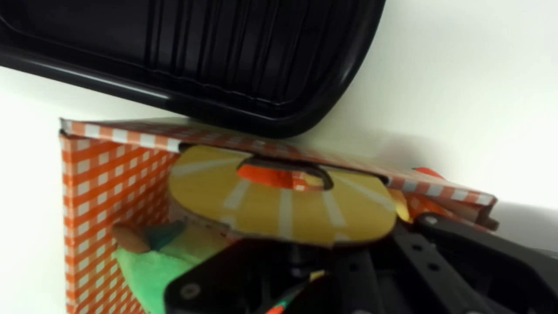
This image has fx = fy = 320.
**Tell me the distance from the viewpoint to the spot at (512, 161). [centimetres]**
22

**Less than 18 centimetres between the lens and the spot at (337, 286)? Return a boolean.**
True

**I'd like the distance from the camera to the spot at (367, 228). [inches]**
4

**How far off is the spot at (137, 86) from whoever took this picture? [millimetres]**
194

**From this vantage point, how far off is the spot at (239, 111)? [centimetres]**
19

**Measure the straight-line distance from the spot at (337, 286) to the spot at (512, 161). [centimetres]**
21

